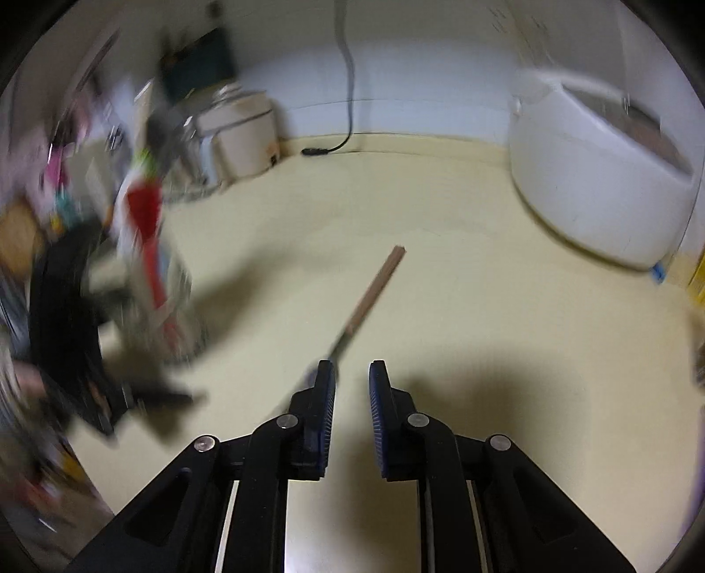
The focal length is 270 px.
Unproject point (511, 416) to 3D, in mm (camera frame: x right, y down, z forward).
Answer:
(107, 76, 144)

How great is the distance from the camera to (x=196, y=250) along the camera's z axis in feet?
1.13

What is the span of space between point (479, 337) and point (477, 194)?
267 mm

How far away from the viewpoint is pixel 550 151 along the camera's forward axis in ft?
0.65

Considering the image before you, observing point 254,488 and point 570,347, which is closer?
point 254,488

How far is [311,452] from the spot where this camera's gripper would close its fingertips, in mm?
61

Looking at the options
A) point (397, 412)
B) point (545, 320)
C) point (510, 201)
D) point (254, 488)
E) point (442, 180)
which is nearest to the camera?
point (254, 488)

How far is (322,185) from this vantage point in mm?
430

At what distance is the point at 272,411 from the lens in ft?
0.56

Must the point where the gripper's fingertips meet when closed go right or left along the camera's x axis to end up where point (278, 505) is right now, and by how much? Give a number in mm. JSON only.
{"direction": "left", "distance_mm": 17}

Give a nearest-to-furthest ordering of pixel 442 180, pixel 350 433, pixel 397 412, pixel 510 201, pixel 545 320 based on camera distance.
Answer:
pixel 397 412 → pixel 350 433 → pixel 545 320 → pixel 510 201 → pixel 442 180

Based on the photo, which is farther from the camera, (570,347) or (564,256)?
(564,256)

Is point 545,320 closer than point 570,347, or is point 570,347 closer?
point 570,347

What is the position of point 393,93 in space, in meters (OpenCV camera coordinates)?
(0.091, -0.423, 0.431)

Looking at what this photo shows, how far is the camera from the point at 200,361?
20.7 centimetres

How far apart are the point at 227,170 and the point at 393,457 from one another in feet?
1.98

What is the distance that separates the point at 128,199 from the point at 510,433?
0.28 metres

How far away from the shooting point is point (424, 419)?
0.08 metres

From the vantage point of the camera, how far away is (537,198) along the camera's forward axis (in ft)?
0.87

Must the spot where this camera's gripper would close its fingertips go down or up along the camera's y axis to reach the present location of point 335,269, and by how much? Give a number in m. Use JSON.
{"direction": "up", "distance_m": 0.067}

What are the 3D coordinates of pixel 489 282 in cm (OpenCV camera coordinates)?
(13.1, -1.7, 22.9)

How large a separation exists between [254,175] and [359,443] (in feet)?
1.84

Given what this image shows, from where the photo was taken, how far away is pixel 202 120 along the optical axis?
410 millimetres

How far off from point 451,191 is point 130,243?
398 millimetres

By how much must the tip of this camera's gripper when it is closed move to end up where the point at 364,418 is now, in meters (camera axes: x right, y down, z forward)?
(0.009, 0.039, 0.032)

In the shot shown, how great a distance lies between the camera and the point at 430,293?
0.23 m

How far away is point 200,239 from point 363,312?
295 mm
